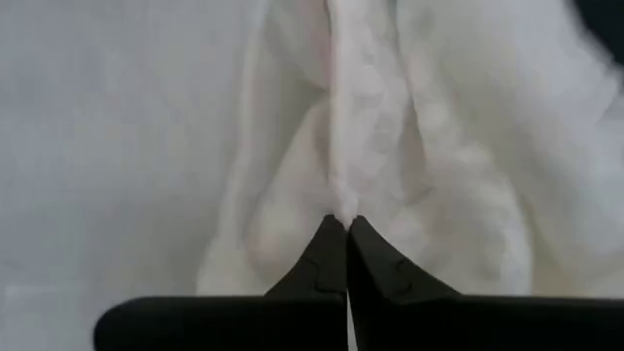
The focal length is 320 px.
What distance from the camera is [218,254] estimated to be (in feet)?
0.441

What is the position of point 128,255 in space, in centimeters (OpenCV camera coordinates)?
(-7.1, 3.1, 12.3)

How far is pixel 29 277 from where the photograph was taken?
0.384ft

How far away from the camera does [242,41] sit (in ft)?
0.487

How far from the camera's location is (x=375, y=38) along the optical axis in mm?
158

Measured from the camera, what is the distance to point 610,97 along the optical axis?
0.160 m

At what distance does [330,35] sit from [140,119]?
0.096m

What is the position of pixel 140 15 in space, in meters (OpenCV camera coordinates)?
(-0.077, -0.072, 0.143)

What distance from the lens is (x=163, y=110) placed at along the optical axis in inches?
5.37

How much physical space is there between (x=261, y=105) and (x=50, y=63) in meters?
0.089

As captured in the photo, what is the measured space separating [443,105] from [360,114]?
0.143ft

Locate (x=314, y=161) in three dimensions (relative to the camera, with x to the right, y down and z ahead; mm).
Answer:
(1, -6, 145)

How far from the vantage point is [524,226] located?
153 mm

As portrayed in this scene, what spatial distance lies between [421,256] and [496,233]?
1.47 inches

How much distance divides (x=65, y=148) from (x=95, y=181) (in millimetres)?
18

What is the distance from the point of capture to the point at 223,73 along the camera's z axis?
144mm

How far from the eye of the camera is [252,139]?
14.7cm

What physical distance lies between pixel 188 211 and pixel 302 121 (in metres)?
0.064
